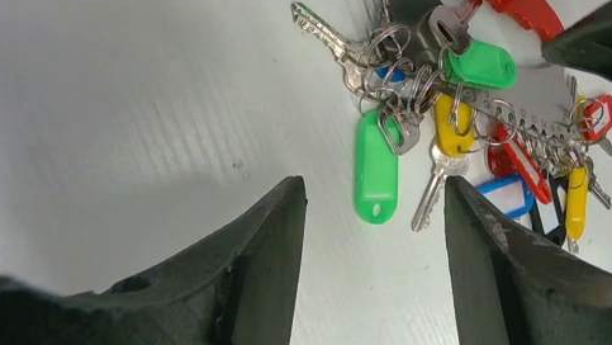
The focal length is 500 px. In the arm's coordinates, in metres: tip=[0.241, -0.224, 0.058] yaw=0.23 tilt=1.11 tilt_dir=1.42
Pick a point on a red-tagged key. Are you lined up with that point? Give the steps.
Red-tagged key: pixel (602, 109)
Going straight down, the gripper lands at: (296, 184)
Offset right in the image ≈ 0.220 m
Offset up in the image ≈ 0.044 m
Image right, in the arm's axes = (cos(yaw), sin(yaw)) = (cos(0.23), sin(0.23)) = (0.974, 0.228)
Image up, in the arm's axes = (-sin(yaw), cos(yaw)) = (-0.228, 0.974)
Move = offset right · image right + offset up · image up = 0.220 · (0.974, 0.228) + 0.044 · (-0.228, 0.974) = (0.204, 0.093) m
Goal = tip + move = (0.241, -0.224) + (0.204, 0.093) = (0.445, -0.131) m
Distance to move = √(0.204² + 0.093²) = 0.224 m
Lined up (within 0.02 m)? 0.224 ≥ 0.02, so no
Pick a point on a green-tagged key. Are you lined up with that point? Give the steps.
Green-tagged key: pixel (376, 161)
Going straight down, the gripper lands at: (296, 184)
Offset right in the image ≈ 0.037 m
Offset up in the image ≈ 0.009 m
Image right, in the arm's axes = (cos(yaw), sin(yaw)) = (cos(0.23), sin(0.23)) = (0.974, 0.228)
Image up, in the arm's axes = (-sin(yaw), cos(yaw)) = (-0.228, 0.974)
Move = offset right · image right + offset up · image up = 0.037 · (0.974, 0.228) + 0.009 · (-0.228, 0.974) = (0.034, 0.017) m
Goal = tip + move = (0.241, -0.224) + (0.034, 0.017) = (0.275, -0.207) m
Distance to move = √(0.034² + 0.017²) = 0.038 m
Lined up (within 0.02 m)? 0.038 ≥ 0.02, so no
